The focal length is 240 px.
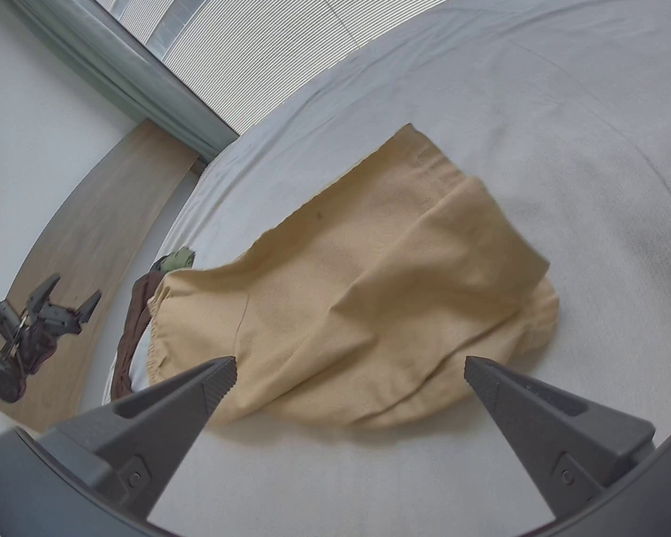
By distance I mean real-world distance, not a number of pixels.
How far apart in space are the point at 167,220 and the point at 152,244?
0.149m

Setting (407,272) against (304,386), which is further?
(304,386)

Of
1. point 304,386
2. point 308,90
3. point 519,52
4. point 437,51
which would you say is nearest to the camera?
point 304,386

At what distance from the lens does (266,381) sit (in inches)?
6.55

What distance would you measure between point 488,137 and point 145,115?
5.217ft

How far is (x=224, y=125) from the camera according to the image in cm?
112.0

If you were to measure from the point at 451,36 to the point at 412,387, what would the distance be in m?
0.607

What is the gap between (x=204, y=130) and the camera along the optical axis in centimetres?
109.5

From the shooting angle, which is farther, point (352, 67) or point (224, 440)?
point (352, 67)

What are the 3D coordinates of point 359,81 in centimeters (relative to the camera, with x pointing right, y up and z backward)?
(5.3, 44.1, -47.4)

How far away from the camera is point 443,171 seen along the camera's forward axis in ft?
0.580

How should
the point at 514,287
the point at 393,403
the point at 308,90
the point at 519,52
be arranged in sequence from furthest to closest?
the point at 308,90
the point at 519,52
the point at 393,403
the point at 514,287

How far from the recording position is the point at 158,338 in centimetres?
29.2

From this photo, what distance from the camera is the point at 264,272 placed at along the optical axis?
0.907ft

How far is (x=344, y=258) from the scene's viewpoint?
0.205 meters

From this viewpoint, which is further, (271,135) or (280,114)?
(280,114)

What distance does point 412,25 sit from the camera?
20.91 inches

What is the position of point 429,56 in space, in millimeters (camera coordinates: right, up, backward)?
(177, 398, -336)

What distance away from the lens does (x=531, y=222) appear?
130 mm

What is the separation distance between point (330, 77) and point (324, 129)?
1.457 ft

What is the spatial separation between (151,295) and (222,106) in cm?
108.8

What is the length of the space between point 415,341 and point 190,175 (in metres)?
1.486

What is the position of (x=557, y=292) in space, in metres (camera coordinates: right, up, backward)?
(0.125, -0.017, -0.107)
